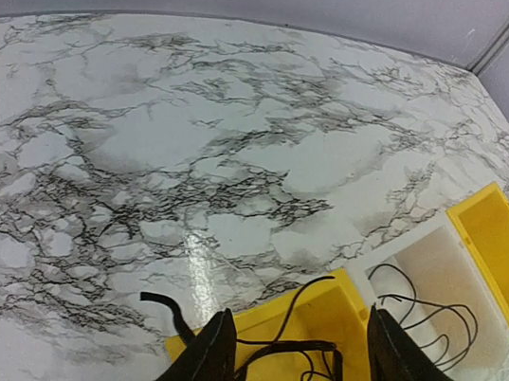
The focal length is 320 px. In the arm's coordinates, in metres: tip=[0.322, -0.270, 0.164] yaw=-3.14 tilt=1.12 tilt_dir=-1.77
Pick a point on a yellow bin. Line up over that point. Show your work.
Yellow bin: at (485, 220)
Going straight down, the gripper lands at: (244, 343)
Error right in the image ≈ 0.279 m
Error up in the image ≈ 0.130 m
Image right, in the arm's axes = (cos(yaw), sin(yaw)) = (cos(-3.14), sin(-3.14)) = (-1.000, -0.002)
Image up, in the arm's axes = (-sin(yaw), cos(yaw)) = (0.002, -1.000)
Move = error right × image right + error up × image up = 0.279 × (-1.000, -0.002) + 0.130 × (0.002, -1.000) = (-0.279, -0.131) m
Goal = tip + move = (0.322, -0.270) + (-0.279, -0.131) = (0.043, -0.401) m
Length of the move = √((-0.279)² + (-0.131)²) = 0.308 m
Lined up to begin with (within 0.02 m)? 0.308 ≥ 0.02, so no
